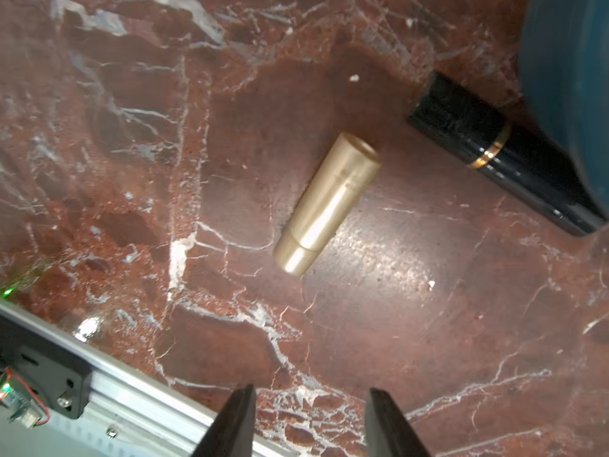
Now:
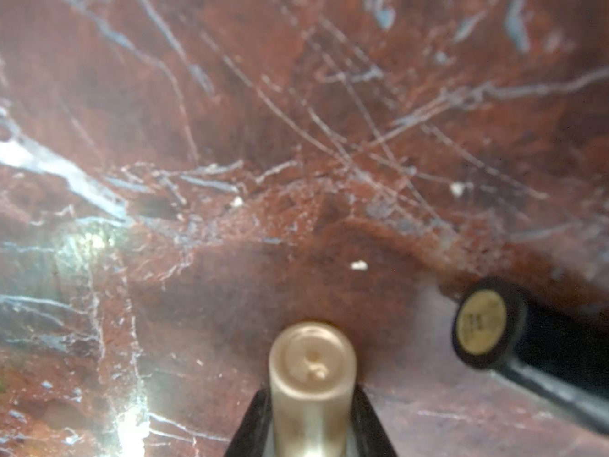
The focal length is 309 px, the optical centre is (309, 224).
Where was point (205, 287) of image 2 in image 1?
[260, 97]
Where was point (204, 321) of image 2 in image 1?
[254, 127]
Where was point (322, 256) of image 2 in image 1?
[334, 71]
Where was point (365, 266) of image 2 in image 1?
[358, 78]
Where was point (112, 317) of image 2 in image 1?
[193, 126]
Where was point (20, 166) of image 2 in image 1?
[167, 4]
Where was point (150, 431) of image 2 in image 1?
[195, 242]
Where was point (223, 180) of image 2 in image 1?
[284, 15]
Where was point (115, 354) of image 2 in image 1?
[187, 161]
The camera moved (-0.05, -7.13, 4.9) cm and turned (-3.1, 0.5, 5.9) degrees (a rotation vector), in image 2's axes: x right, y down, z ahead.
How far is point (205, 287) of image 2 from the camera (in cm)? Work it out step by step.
Same point in image 1: (260, 97)
Lens distortion: small, but non-square pixels can throw off triangulation
Estimated depth ~ 8.2 cm
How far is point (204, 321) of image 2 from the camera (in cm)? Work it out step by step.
Same point in image 1: (254, 127)
Lens distortion: small, but non-square pixels can throw off triangulation
Estimated depth ~ 8.8 cm
